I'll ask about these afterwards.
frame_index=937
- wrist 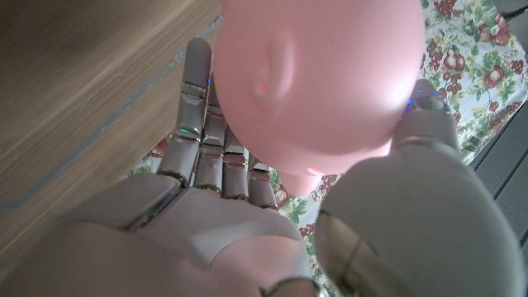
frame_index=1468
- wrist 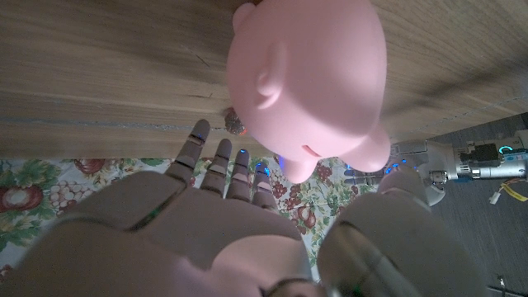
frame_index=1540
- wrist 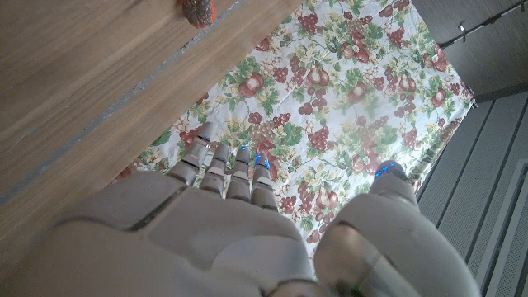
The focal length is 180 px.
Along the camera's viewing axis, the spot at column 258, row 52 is sixty-three centimetres out.
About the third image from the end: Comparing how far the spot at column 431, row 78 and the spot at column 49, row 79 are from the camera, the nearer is the spot at column 49, row 79.
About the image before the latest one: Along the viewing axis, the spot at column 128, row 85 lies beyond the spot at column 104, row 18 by eight centimetres.
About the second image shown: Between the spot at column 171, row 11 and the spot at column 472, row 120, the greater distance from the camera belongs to the spot at column 472, row 120.
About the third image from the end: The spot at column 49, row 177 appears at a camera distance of thirty centimetres.
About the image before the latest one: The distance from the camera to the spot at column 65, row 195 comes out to forty-six centimetres.
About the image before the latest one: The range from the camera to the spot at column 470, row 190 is one hundred forty-five centimetres.
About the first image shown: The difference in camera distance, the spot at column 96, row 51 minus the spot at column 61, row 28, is four centimetres.
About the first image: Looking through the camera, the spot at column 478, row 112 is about seventy-one centimetres away.
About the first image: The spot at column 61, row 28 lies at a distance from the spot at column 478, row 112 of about one hundred fourteen centimetres.
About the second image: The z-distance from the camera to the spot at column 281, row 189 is seventy-one centimetres.
